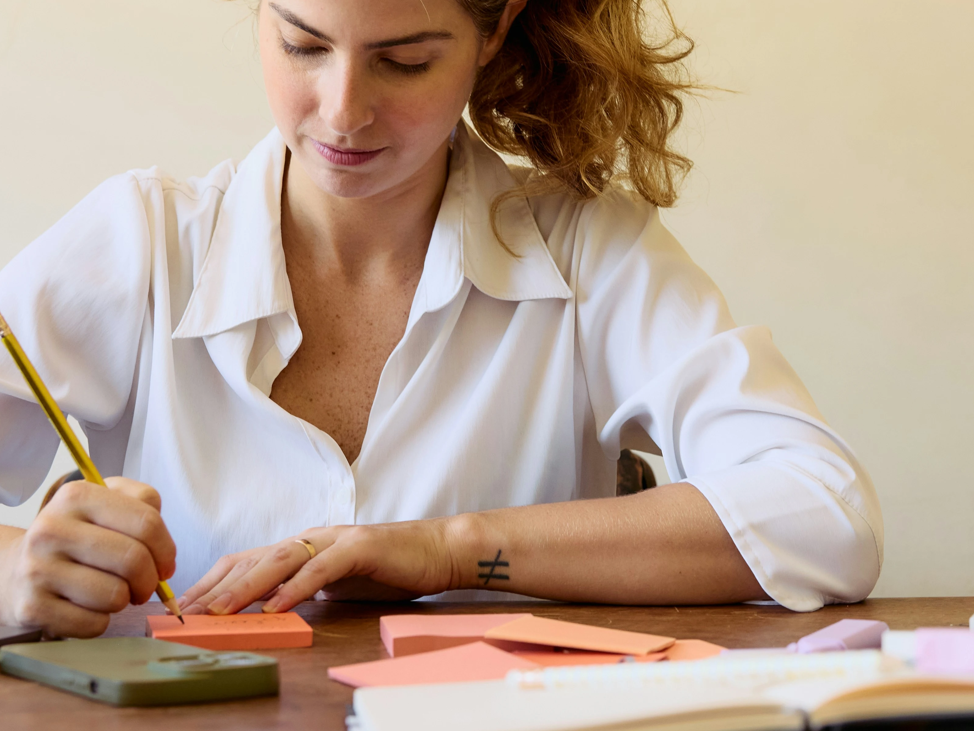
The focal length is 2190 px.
what is distance between the green phone case at column 141, row 669 and the open notebook at column 711, row 701
0.28m.
Please tell me the depth of the open notebook as seen from the camera.
0.68m.
Taking depth into account, what's the distance between point column 719, row 363 and the pink sticky note at column 432, row 667?
0.55m.
